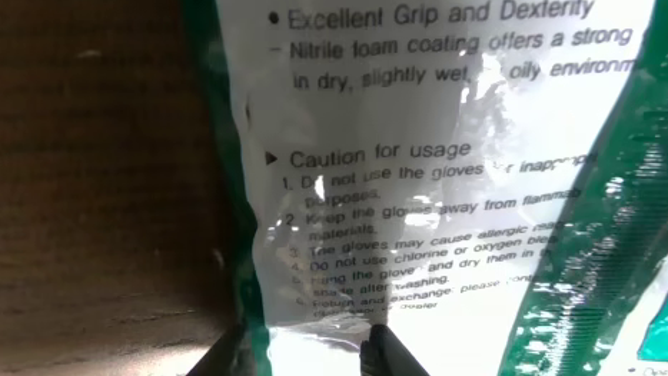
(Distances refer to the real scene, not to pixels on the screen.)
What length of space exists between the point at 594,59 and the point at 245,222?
6.8cm

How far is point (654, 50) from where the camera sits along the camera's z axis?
0.086m

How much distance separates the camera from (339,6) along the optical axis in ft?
0.227

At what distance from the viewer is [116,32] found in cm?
6.9

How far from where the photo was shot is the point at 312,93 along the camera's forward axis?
0.074 metres

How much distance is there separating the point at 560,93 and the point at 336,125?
0.042m

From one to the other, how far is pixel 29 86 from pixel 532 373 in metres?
0.137

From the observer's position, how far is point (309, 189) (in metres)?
0.082

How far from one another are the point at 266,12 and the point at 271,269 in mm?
46

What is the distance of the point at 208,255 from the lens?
90 millimetres

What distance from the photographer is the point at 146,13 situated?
0.231ft

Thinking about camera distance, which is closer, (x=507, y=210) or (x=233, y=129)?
(x=233, y=129)

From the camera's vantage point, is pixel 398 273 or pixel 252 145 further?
pixel 398 273

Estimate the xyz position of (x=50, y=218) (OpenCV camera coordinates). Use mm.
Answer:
(-48, 5, 75)

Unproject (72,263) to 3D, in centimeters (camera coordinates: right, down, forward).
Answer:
(-4.7, 1.4, 7.9)

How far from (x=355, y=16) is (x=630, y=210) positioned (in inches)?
3.15

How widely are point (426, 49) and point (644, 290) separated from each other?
95 millimetres

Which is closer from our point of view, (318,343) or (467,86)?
(467,86)

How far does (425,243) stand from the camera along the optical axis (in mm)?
95

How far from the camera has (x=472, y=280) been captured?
10.5 centimetres

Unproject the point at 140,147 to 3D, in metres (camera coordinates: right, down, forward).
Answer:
(-0.033, -0.007, 0.077)
